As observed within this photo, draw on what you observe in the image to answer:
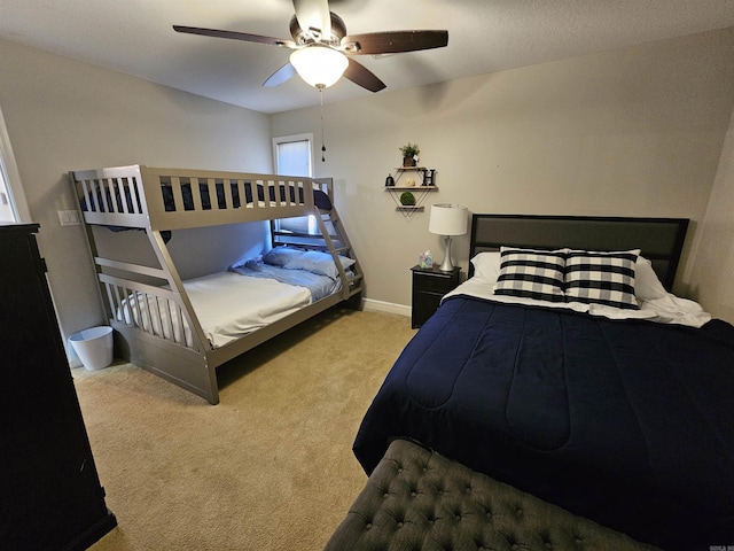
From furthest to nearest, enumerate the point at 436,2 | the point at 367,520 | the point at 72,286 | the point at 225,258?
the point at 225,258, the point at 72,286, the point at 436,2, the point at 367,520

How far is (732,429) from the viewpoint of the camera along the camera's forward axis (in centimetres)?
102

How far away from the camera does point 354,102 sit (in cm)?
337

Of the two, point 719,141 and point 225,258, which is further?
point 225,258

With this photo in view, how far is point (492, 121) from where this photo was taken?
2781mm

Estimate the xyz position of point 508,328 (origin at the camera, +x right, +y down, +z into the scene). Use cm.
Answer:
(81, 31, 175)

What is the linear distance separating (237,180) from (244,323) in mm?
1182

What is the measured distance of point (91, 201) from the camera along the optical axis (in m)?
2.40

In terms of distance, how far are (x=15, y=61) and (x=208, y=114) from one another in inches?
56.7

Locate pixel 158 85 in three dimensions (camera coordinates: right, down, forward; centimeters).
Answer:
(-196, -179, 287)

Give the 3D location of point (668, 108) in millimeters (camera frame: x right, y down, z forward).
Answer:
(2173, -1205, 2197)

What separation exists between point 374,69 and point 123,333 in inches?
121

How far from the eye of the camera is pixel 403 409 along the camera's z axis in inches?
50.6

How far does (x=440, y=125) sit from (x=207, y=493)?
10.9 feet

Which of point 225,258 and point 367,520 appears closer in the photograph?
point 367,520

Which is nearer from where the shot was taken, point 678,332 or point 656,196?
point 678,332

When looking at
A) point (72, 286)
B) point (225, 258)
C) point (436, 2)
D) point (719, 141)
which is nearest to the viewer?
point (436, 2)

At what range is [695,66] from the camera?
208cm

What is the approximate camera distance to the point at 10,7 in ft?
5.54

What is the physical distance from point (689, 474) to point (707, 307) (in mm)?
1903

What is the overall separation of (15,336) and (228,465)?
1.11m

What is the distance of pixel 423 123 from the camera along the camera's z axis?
3076 mm

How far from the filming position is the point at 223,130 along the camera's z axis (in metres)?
3.50
